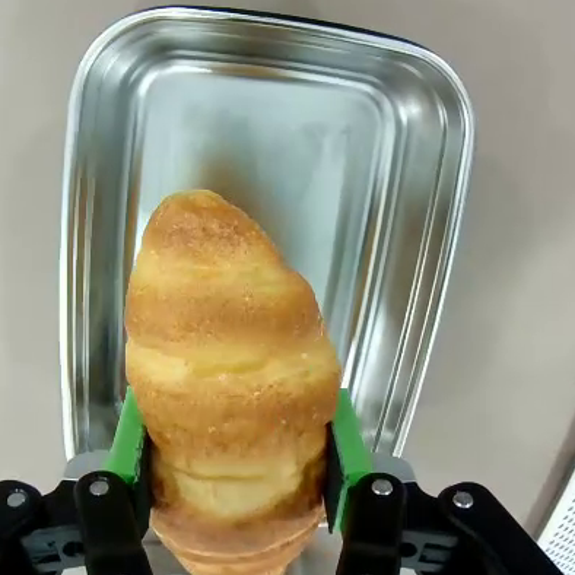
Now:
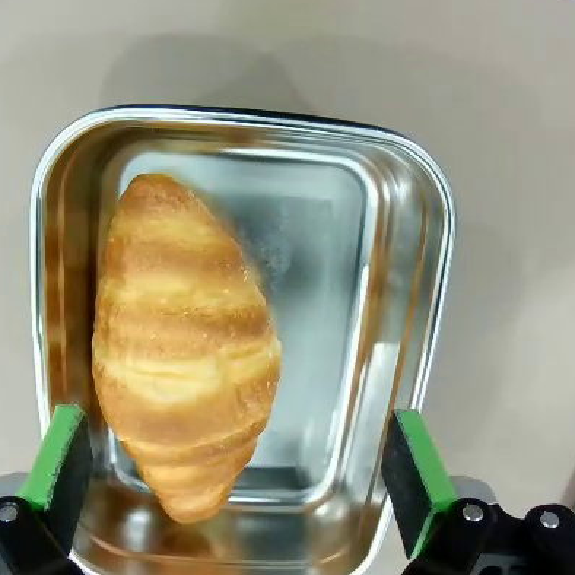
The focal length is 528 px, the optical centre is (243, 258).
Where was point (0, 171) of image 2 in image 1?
[26, 88]
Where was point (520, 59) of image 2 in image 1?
[527, 7]
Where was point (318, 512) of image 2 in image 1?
hidden
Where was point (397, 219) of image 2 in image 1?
[415, 141]
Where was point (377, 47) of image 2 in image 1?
out of view
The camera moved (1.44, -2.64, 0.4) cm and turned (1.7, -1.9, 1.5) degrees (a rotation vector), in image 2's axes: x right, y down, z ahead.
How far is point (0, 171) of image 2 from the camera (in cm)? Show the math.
In image 1: (26, 88)
Lens distortion: too large to triangulate
Depth by eye ≈ 19.7 cm
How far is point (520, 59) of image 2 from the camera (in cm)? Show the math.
In image 1: (527, 7)
Lens distortion: too large to triangulate
Depth by eye ≈ 18.5 cm
